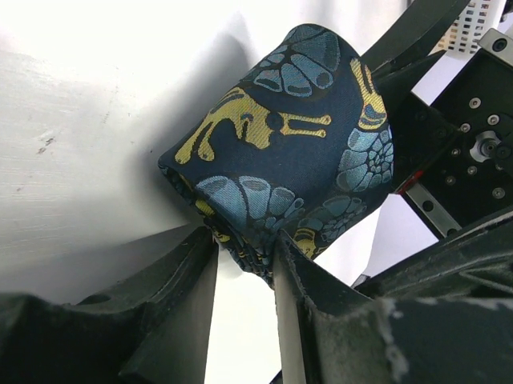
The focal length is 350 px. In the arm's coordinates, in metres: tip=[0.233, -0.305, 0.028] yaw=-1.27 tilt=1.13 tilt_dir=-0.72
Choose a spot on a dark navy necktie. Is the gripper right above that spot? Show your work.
Dark navy necktie: at (280, 164)
Spot straight below the gripper: (243, 234)
Gap right in the picture ≈ -0.015 m (as if seen from straight overhead; perspective puts the point's pixel right of the landing spot)
Gap up in the picture ≈ 0.039 m
Picture right, in the arm's axes = (cos(yaw), sin(yaw)) = (cos(-1.27), sin(-1.27)) = (0.296, -0.955)
Picture up, in the arm's axes = (-sin(yaw), cos(yaw)) = (0.955, 0.296)
Move = gap right × picture right + gap up × picture up = -0.015 × (0.296, -0.955) + 0.039 × (0.955, 0.296) = (0.033, 0.026) m
Target = tip + move = (0.233, -0.305) + (0.033, 0.026) = (0.266, -0.279) m
Length of the move = √(0.033² + 0.026²) = 0.042 m
Lined up (within 0.02 m)? 0.042 ≥ 0.02, so no
